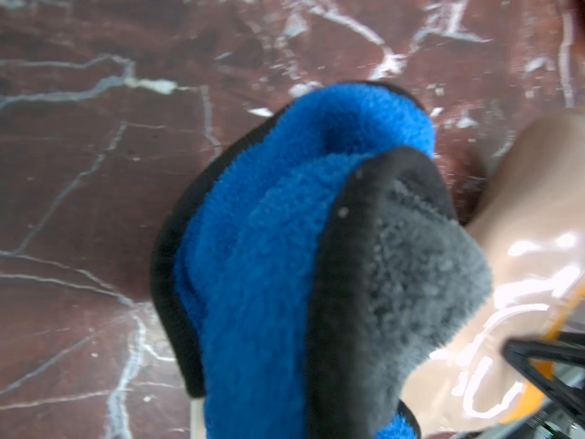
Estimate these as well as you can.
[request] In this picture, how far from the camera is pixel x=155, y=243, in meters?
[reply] 0.116 m.
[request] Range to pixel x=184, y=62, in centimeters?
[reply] 11.8 cm.
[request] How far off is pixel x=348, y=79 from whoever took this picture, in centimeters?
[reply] 15.8 cm.
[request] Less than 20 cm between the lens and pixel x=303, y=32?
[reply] Yes.
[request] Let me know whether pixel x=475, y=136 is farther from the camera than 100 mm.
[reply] Yes.
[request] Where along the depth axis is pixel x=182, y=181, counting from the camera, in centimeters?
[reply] 12.5 cm.
